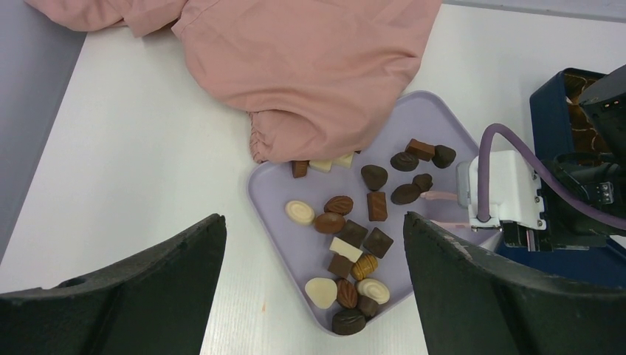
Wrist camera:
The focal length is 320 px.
**distance from the crumpled salmon-pink cloth located at column 317, row 66 to the spot at pixel column 508, row 317?**
39.5 centimetres

**distance from the tray located at column 435, row 122 to the spot at pixel column 458, row 176?**
20.5 centimetres

**distance from the spot at pixel column 322, row 38 to the spot at pixel column 166, row 164?**
26.4 centimetres

